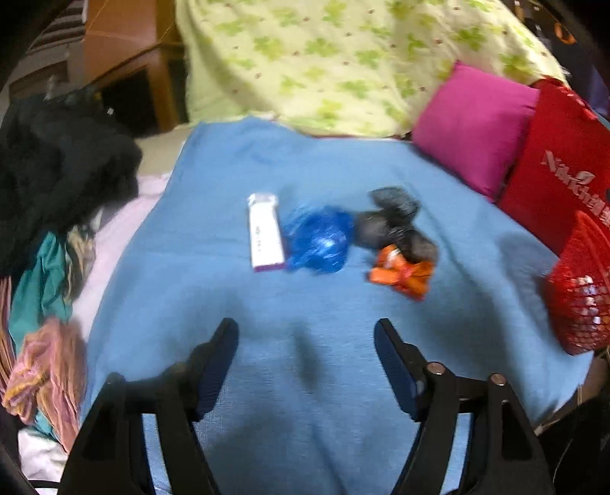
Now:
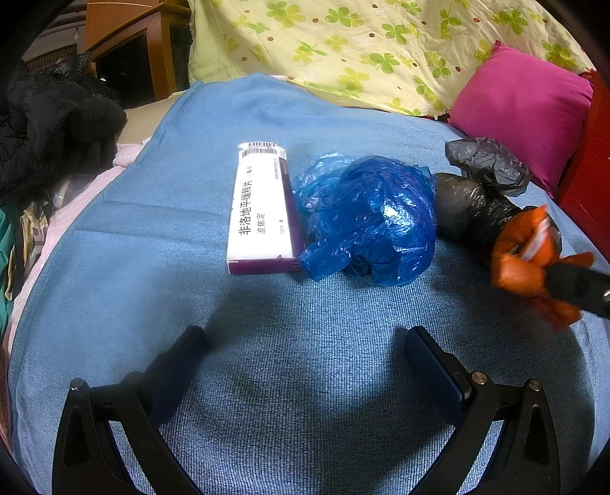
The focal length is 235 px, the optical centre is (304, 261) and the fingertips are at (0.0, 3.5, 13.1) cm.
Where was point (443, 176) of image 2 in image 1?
[366, 213]
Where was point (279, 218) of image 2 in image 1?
[275, 243]
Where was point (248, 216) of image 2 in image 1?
[260, 243]
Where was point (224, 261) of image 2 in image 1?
[251, 266]
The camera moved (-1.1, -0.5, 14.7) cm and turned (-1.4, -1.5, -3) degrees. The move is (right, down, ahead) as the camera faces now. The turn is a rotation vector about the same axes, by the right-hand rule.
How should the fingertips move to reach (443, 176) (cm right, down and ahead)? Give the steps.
Match in image 1: (366, 213)
Lens distortion: too large to triangulate
Depth by eye ≈ 13.6 cm
Right of the camera ≈ 9.7 cm
Down from the camera ≈ -6.0 cm
Offset = (right, down, depth) - fingertips = (9.7, -6.0, 13.6) - (0.0, 3.5, 13.1) = (9.7, -9.5, 0.5) cm
Between the fingers? no
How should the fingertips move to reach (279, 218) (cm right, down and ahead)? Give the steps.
Match in image 1: (275, 243)
Lens distortion: small
Without the rotation = (275, 243) rotated by (1.4, 1.5, 3) degrees = (282, 236)
Parallax in y = 236 - 218 = 18 px
Pixels from centre = 236 - 261 = -25 px
Depth = (focal length × move down - pixels from centre × move ahead) / parallax = (235 × (-0.5) - (-25) × 14.7) / 18 = (-117.5 - (-367.5)) / 18 = 250 / 18 = 13.9 cm
Right of the camera = (x - centre x) × depth / focal length = (279 - 304) × 13.9 / 235 = -1.5 cm
Down from the camera = (y - centre y) × depth / focal length = (218 - 261) × 13.9 / 235 = -2.5 cm
Offset = (right, down, depth) - fingertips = (-1.5, -2.5, 13.9) - (0.0, 3.5, 13.1) = (-1.5, -6.0, 0.8) cm
Between the fingers? no
